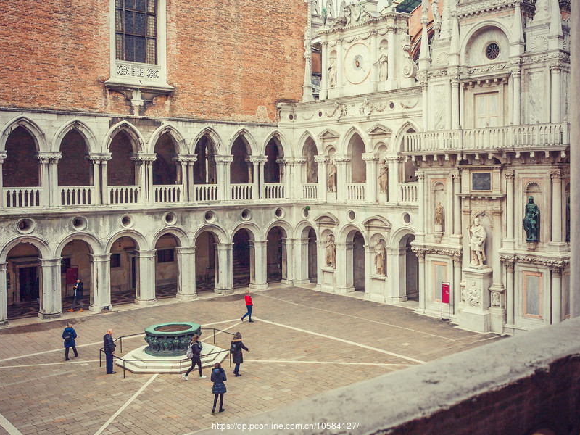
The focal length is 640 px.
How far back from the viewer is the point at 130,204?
25.7m

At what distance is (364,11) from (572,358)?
86.4 feet

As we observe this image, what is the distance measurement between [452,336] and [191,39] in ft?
54.2

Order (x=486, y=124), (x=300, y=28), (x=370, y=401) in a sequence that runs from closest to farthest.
1. (x=370, y=401)
2. (x=486, y=124)
3. (x=300, y=28)

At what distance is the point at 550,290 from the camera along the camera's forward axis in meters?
19.6

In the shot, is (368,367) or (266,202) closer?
(368,367)

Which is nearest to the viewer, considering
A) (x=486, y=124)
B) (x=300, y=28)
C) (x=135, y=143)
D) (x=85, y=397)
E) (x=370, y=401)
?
(x=370, y=401)

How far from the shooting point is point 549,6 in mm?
19962

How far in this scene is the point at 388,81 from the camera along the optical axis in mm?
26584

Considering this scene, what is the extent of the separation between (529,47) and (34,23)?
682 inches

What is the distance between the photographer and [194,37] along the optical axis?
27731 millimetres

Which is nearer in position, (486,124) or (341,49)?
(486,124)

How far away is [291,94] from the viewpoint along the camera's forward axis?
31.2m

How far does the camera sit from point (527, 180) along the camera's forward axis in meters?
20.1

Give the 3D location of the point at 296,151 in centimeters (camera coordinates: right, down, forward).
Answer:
(33, -312, 3037)

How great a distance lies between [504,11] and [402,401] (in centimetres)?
2077

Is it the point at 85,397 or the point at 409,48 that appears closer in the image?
the point at 85,397

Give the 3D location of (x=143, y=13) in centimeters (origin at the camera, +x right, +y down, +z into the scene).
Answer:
(-609, -846, 2641)

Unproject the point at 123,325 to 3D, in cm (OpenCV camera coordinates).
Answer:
(-595, 385, 2276)

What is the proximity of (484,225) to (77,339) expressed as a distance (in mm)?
13936

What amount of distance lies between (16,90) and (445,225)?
16.1m

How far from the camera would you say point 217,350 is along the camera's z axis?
1880 cm

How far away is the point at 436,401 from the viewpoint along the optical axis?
269 centimetres
